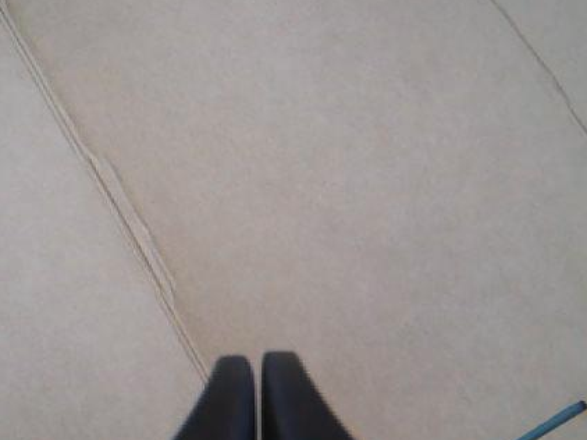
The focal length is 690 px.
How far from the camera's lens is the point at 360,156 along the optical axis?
282 millimetres

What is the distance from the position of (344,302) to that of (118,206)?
0.324 ft

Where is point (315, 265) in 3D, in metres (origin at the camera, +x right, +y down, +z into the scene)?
(0.008, 0.018, 0.274)

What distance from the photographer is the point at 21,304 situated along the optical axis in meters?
0.269

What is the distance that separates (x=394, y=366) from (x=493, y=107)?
0.366 feet

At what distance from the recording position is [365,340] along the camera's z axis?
0.882 feet

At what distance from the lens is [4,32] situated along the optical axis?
289mm

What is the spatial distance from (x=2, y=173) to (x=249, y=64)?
0.112m

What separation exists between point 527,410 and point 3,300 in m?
0.207

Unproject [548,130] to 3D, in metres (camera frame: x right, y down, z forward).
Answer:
(0.102, -0.036, 0.284)

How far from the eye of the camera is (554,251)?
0.276 meters

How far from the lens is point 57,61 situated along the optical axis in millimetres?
287

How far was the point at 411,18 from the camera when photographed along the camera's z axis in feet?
0.959

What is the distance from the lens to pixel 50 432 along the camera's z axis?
261 mm

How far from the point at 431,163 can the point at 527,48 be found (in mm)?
63

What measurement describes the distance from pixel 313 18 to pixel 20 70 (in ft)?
0.413

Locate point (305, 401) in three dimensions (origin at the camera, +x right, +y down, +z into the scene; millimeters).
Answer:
(2, 26, 97)

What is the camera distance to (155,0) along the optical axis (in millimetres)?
293
